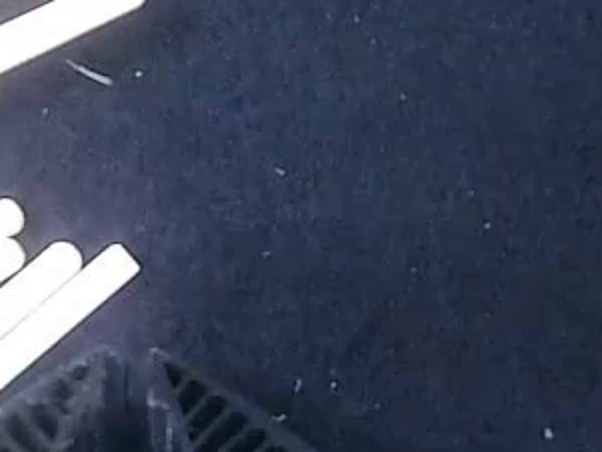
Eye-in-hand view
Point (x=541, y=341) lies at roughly 13.5 cm from the camera.
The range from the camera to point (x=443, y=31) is 13.8 cm.
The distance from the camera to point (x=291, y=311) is 13.5 cm.
